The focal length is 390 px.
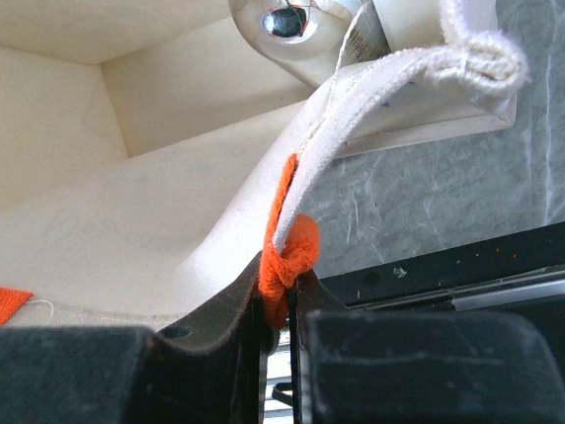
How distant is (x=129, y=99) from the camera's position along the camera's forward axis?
1.162 feet

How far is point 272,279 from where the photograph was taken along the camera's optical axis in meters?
0.11

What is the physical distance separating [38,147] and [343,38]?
241 mm

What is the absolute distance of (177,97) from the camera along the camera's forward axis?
340 mm

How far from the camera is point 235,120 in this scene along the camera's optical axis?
32.8 centimetres

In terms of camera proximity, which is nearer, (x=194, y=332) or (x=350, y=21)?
(x=194, y=332)

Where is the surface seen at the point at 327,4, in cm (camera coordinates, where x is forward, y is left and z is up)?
(18.0, -2.1, 9.7)

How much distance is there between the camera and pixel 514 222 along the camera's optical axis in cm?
26.9

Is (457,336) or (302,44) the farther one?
(302,44)

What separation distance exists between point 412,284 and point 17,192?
0.30 meters

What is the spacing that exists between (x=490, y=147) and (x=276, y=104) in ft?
0.54

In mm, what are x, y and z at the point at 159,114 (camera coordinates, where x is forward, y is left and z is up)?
(349, 109, 87)

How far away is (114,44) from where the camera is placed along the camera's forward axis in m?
0.32

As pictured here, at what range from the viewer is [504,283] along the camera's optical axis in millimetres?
279

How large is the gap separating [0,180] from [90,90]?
4.39 inches

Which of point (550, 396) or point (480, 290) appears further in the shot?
point (480, 290)

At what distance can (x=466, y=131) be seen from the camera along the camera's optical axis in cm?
27.0

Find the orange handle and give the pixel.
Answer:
(292,251)
